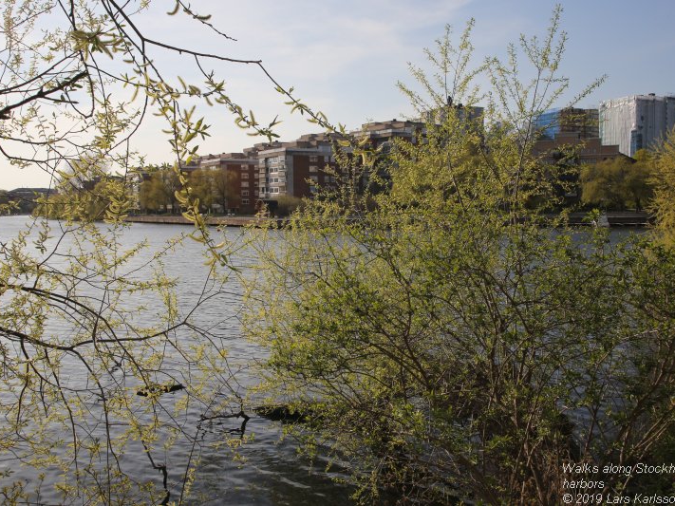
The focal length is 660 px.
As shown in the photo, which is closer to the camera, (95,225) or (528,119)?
(95,225)

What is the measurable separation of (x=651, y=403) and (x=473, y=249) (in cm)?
177

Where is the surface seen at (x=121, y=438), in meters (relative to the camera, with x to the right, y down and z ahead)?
(-1.73, 1.49, 5.35)

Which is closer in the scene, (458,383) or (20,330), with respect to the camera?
(20,330)

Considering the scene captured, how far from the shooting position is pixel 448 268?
5.12m

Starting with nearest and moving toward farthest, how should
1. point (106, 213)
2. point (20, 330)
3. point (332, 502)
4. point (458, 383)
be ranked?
point (106, 213)
point (20, 330)
point (458, 383)
point (332, 502)

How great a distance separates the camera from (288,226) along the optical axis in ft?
33.0

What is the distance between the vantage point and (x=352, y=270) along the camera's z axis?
302 inches

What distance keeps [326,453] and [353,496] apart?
10.9 feet

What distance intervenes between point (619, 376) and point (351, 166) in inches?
150

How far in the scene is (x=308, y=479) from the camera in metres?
9.10

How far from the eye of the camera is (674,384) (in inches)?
204

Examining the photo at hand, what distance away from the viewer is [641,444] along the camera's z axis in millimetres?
5012

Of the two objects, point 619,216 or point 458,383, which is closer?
point 458,383

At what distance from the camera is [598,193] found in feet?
166

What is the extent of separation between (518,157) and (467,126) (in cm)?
113

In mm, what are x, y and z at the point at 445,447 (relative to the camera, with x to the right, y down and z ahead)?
(803, 1443, 4869)

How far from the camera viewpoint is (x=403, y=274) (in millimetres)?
6174

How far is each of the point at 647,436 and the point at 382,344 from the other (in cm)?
245

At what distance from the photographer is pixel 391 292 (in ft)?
20.2

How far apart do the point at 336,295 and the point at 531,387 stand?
5.99 feet

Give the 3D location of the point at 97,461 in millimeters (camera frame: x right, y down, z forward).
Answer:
(-3144, 2735, 8710)

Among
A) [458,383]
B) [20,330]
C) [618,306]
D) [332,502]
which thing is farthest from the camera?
[332,502]
